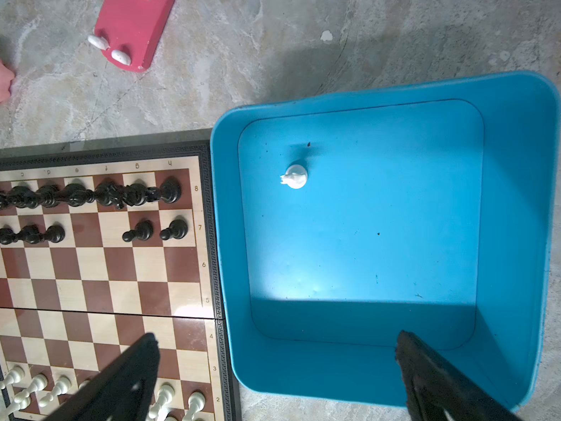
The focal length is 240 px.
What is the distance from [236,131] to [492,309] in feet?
0.722

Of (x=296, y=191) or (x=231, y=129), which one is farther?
(x=296, y=191)

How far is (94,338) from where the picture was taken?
242 millimetres

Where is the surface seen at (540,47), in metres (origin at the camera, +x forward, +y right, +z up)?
(0.164, 0.175, 0.103)

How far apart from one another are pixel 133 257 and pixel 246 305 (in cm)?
11.2

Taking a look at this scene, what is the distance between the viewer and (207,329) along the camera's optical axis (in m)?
0.219

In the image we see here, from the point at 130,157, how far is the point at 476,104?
269 mm

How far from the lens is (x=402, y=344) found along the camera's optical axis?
0.092 meters

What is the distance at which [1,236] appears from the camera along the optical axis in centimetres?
22.8

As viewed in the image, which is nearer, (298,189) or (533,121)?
(533,121)

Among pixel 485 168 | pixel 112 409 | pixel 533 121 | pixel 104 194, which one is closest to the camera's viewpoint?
pixel 112 409

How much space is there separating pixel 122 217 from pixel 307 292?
17.7cm

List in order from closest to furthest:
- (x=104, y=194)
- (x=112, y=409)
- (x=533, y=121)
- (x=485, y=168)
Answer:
(x=112, y=409) < (x=533, y=121) < (x=485, y=168) < (x=104, y=194)

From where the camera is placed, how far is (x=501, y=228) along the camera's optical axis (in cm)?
16.2

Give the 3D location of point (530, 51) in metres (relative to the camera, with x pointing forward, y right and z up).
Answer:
(0.165, 0.169, 0.101)

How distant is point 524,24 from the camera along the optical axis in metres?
0.163

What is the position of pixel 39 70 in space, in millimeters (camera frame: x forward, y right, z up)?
(223, -227, 124)

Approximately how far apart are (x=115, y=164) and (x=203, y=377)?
20.0 cm

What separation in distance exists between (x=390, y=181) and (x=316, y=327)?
5.26 inches

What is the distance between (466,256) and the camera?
0.617ft

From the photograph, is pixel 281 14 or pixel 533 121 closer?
pixel 533 121

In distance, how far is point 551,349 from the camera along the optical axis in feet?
0.631

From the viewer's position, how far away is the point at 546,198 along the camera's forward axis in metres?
0.127
